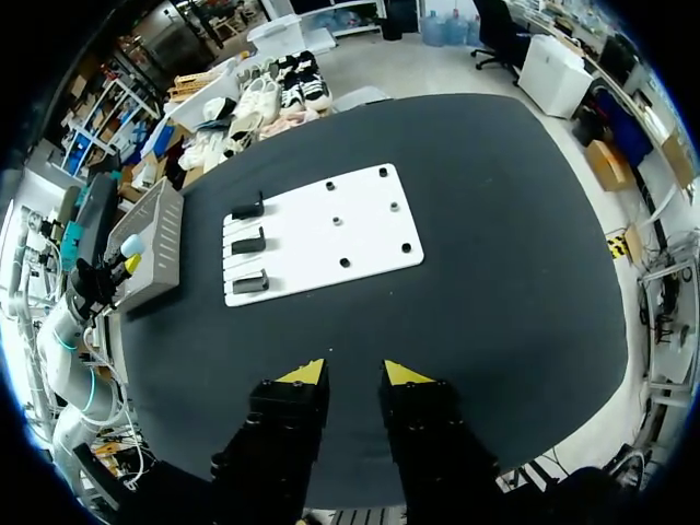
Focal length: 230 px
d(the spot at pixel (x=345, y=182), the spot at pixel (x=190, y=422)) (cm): 53.5
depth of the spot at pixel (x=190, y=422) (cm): 30.1
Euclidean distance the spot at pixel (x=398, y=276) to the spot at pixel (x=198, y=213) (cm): 41.1
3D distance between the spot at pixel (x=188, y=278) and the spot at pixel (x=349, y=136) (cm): 39.6
